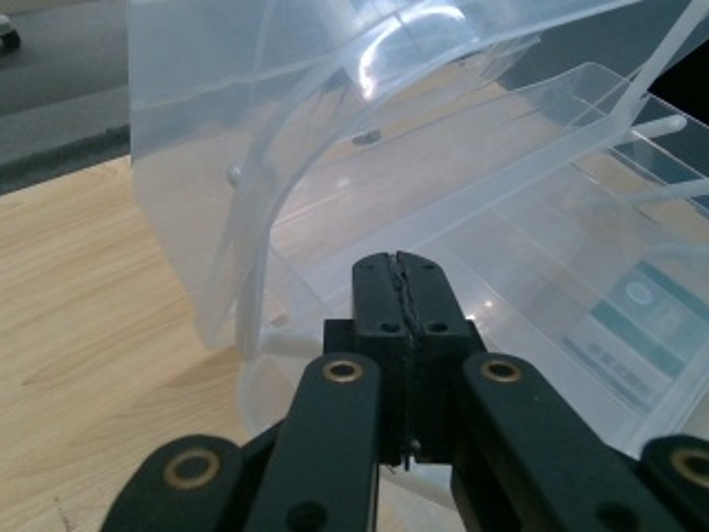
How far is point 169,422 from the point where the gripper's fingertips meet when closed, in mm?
244

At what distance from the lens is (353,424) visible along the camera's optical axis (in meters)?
0.062

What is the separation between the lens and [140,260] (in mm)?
374

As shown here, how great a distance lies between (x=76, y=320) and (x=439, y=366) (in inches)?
12.96

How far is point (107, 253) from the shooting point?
0.373 m

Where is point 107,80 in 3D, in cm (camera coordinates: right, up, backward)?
(-75.0, 56.2, -142.4)

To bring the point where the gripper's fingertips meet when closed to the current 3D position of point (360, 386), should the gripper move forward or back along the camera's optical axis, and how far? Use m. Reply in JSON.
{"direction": "back", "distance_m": 0.042}

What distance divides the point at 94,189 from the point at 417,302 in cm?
40.8

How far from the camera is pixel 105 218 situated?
39.5 cm

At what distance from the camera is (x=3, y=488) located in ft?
0.856

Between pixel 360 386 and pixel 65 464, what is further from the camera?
pixel 65 464

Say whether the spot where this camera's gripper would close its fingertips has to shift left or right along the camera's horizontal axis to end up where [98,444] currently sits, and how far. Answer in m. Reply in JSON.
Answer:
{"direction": "left", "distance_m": 0.163}

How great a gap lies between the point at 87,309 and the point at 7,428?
9.1 centimetres

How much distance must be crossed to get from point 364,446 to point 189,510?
2.1 cm

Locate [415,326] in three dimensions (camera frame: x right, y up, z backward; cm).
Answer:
(1.1, -1.1, -8.6)

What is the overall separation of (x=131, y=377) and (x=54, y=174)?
1.060 m

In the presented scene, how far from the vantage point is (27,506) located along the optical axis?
0.846 ft

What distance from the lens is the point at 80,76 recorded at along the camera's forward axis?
1418 millimetres

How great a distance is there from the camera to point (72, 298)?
13.51 inches

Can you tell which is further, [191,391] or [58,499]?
[191,391]

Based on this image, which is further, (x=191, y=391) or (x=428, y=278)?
(x=191, y=391)

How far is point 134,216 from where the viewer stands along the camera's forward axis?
402 mm

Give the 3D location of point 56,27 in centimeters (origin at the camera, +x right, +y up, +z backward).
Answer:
(-100.5, 80.4, -157.5)

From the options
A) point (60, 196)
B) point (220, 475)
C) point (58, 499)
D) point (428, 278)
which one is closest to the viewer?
point (220, 475)

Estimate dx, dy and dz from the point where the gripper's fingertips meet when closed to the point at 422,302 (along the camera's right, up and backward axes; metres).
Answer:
(0.005, 0.000, 0.021)

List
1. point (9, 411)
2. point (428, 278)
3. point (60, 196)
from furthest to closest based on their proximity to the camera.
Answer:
point (60, 196) > point (9, 411) > point (428, 278)

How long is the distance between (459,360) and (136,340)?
0.305 m
